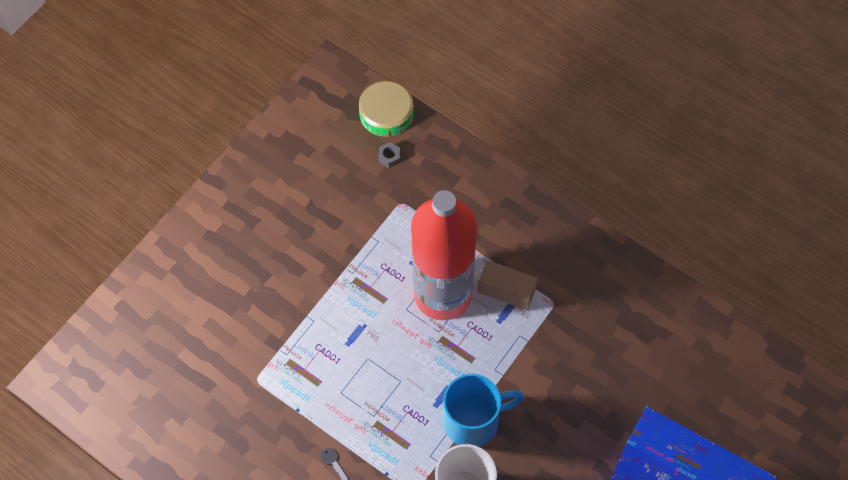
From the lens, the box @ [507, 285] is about 204 centimetres away.
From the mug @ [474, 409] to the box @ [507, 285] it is 19 centimetres.
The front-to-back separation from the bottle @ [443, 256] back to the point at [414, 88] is 129 centimetres.
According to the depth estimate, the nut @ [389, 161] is 216 centimetres from the camera.
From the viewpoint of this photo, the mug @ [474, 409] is 200 centimetres away.
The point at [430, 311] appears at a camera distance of 204 centimetres.
